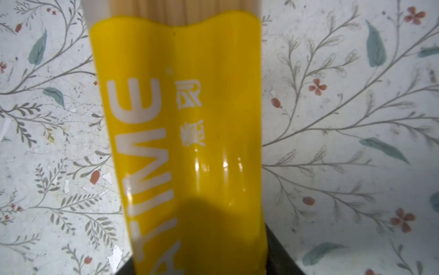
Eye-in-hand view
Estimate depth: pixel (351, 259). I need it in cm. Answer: 10.6 cm from the camera.
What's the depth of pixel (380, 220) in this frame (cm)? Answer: It's about 10.7 cm away.
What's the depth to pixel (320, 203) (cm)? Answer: 11.1 cm from the camera.
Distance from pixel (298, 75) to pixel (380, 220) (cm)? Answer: My estimate is 11.1 cm.
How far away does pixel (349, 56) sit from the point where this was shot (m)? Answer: Pixel (349, 56) sits about 0.117 m away.
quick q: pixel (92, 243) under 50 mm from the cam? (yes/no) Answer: no
